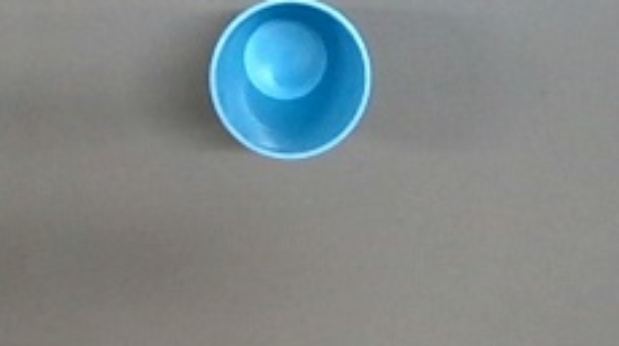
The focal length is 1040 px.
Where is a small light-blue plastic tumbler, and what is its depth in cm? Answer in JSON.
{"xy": [293, 68], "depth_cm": 60.3}
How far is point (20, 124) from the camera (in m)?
0.615
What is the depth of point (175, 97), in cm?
61.0
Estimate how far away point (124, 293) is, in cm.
62.8
